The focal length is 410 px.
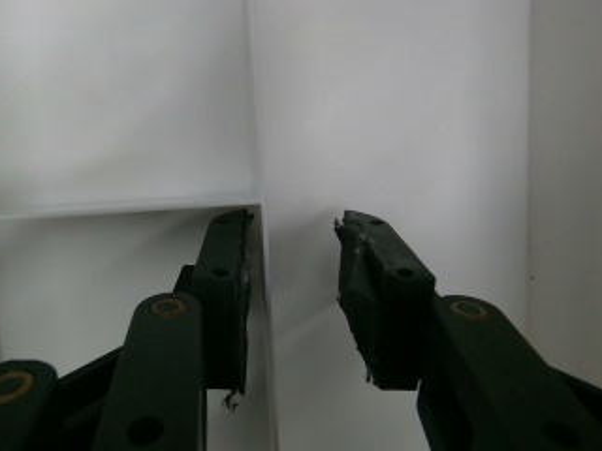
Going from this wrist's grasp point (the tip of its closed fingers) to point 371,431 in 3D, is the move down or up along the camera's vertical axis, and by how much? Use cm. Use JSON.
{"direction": "down", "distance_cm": 5.4}

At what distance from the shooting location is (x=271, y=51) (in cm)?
10.7

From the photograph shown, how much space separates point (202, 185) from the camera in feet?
0.36

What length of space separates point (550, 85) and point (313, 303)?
8.8 cm

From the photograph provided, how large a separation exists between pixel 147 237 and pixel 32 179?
34 mm

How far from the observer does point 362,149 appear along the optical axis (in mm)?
114

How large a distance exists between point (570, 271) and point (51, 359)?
141 mm

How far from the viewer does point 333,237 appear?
0.379 feet

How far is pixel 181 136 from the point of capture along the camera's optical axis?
0.349 feet

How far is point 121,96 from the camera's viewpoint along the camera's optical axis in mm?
103

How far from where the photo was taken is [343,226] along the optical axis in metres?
0.09

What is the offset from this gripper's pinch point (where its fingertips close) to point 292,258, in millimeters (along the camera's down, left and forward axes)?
(2, 1, 1)

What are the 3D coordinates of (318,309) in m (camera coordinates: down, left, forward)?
(0.024, -0.005, 0.117)

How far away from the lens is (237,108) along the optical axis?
10.8cm

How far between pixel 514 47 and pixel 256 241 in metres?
0.09

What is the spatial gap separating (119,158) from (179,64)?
0.097 ft

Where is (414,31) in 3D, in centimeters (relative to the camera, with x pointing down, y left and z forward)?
(-5.2, -3.0, 11.2)

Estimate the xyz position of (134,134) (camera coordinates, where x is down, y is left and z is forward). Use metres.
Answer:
(-0.024, 0.044, 0.105)

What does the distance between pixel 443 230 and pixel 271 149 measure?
0.05 metres

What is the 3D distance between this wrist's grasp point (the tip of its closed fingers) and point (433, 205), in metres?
0.04

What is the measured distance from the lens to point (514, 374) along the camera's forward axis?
0.174 feet

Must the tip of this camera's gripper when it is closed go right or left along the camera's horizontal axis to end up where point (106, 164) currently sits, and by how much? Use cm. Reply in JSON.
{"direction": "left", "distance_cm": 5.0}
